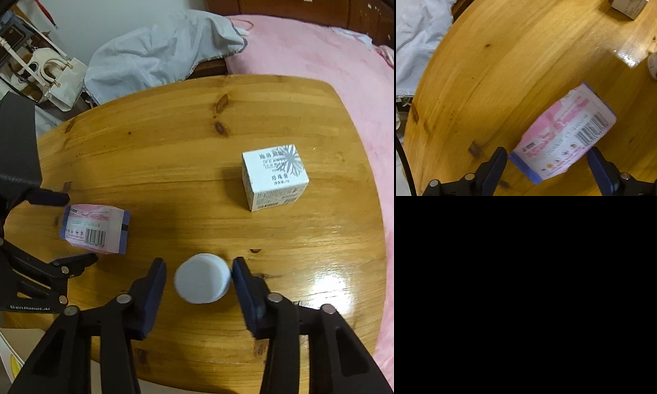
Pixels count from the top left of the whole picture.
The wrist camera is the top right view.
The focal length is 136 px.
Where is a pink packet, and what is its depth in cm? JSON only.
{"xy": [563, 134], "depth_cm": 10.2}
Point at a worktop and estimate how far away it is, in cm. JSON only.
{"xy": [512, 65], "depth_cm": 12.1}
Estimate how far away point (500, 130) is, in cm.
12.5
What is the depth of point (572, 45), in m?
0.114
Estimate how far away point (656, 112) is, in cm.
10.7
